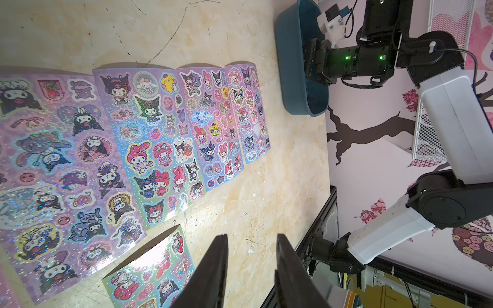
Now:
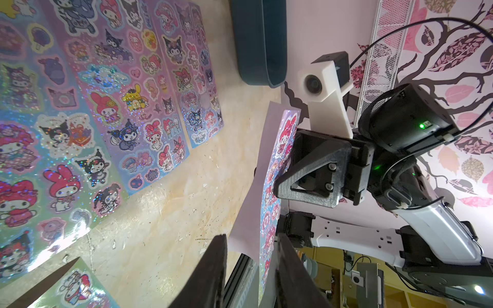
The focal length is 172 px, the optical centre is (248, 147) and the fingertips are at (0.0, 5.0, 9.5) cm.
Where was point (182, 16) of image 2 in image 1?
[244, 74]
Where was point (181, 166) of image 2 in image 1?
[238, 176]
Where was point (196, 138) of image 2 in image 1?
[249, 156]
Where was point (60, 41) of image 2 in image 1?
[185, 100]
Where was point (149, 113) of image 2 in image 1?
[221, 138]
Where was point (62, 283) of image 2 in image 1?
[172, 236]
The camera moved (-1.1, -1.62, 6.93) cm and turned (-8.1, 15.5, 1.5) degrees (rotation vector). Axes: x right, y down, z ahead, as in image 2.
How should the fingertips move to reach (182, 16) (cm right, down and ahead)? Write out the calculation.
Match in image 1: (244, 74)
Lens distortion: small
Corrected for the turn = (244, 74) rotated by (8.1, -15.5, -1.5) degrees = (191, 39)
Parallax in y = 39 - 16 = 23 px
Pixels from centre = 39 - 147 = -108 px
Depth = (focal length * move down - pixels from centre * move ahead) / parallax = (172 * (-1.62) - (-108) * 6.93) / 23 = (-278.64 - (-748.44)) / 23 = 469.8 / 23 = 20.4 cm
Right of the camera: about -7.8 cm
Down from the camera: about -14.6 cm
From the fingertips = (right, down, depth) - fingertips = (-7.8, -14.6, 20.4) - (0.0, 5.0, 9.5) = (-7.8, -19.6, 10.9) cm
Between the fingers? no
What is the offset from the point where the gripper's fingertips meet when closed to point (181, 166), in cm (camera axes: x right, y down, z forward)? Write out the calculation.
Match in image 1: (238, 176)
Lens distortion: small, but non-square pixels can throw off triangulation
Estimated depth: about 23.3 cm
Right of the camera: about -9.0 cm
Down from the camera: about 2.4 cm
From the fingertips = (right, down, depth) - fingertips = (-9.0, 2.4, 23.3) - (0.0, 5.0, 9.5) = (-9.0, -2.6, 13.8) cm
Between the fingers? no
